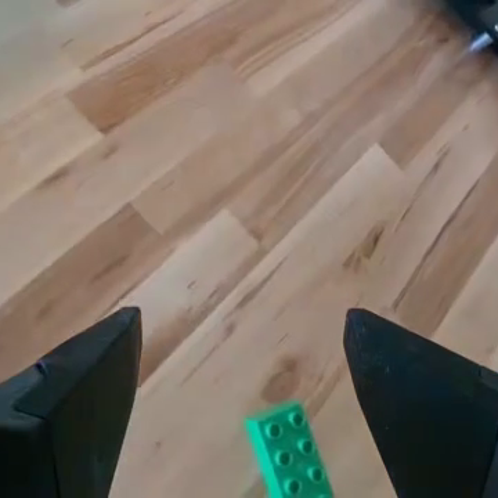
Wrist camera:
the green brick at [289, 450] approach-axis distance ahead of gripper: 106 mm
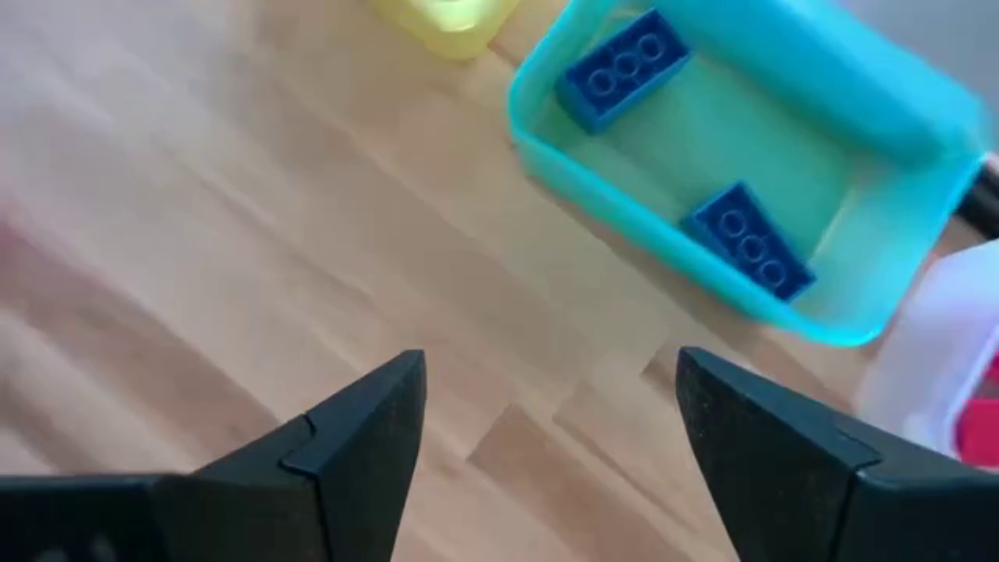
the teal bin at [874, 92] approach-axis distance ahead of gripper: 164 mm
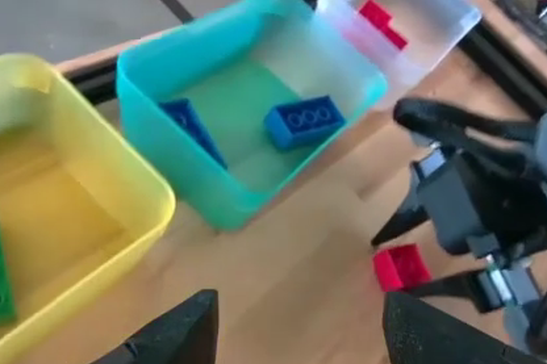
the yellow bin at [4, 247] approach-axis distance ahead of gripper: 129 mm
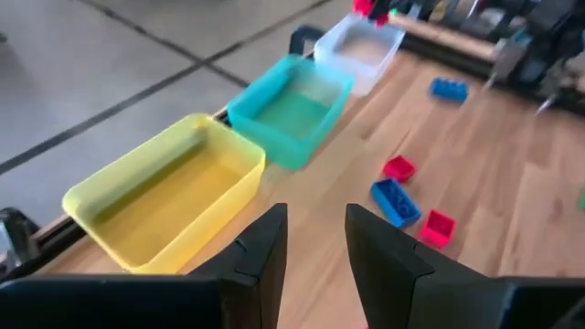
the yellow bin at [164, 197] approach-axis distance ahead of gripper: 239 mm
